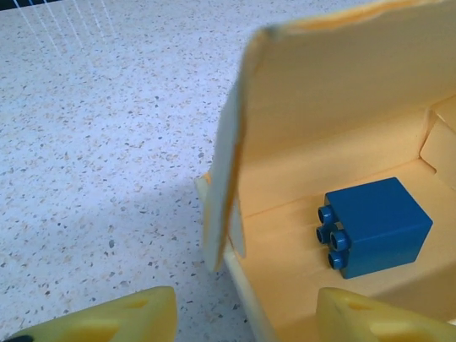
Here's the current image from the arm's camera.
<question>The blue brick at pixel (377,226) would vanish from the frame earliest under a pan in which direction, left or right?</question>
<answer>left</answer>
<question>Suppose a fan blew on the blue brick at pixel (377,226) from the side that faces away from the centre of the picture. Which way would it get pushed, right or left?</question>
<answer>left</answer>
